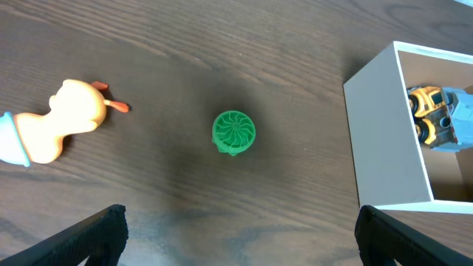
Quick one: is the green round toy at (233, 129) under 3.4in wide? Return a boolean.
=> true
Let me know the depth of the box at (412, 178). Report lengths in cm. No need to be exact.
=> roughly 23cm
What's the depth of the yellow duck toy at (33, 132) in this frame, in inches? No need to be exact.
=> roughly 9in
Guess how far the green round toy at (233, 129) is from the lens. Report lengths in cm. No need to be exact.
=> roughly 28cm
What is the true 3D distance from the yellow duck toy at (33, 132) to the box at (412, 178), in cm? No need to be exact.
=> roughly 37cm
